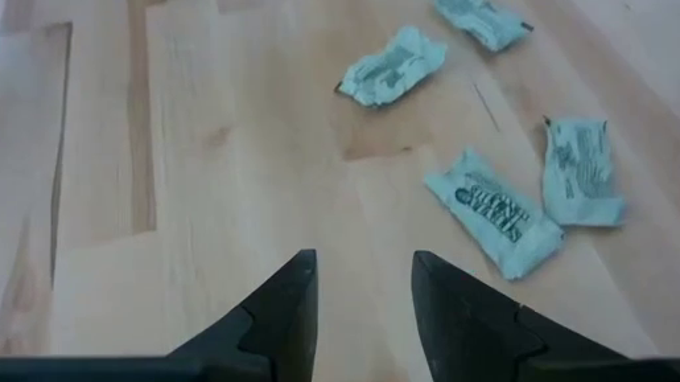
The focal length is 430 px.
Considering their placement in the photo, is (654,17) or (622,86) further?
(654,17)

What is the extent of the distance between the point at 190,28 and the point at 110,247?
138 mm

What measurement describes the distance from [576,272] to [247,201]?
0.14 m

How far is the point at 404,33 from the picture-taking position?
236mm

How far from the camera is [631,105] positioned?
8.45 inches

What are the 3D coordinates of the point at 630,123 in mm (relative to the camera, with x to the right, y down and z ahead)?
(140, -32, 209)

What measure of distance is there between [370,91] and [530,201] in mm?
91

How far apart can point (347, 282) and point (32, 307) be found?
12.7 cm

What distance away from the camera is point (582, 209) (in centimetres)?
18.2

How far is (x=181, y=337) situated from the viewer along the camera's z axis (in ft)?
0.53

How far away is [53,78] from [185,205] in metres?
0.12

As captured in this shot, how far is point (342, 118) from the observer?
21.3cm

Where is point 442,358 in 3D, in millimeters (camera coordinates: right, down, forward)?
(20, 33, 85)

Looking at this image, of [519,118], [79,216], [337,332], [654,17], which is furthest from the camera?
[654,17]

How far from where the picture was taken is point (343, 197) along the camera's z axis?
0.19m

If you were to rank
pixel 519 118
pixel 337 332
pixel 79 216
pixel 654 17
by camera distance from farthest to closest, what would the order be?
1. pixel 654 17
2. pixel 519 118
3. pixel 79 216
4. pixel 337 332

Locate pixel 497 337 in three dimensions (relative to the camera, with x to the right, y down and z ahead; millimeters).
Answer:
(23, 22, 64)

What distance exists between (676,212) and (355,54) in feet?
0.55

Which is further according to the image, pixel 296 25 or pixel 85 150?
pixel 296 25

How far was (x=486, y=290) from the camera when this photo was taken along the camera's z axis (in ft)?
0.27

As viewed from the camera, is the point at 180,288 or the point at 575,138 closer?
the point at 180,288

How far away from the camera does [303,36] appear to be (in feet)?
0.79

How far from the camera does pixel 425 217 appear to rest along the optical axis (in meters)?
0.18
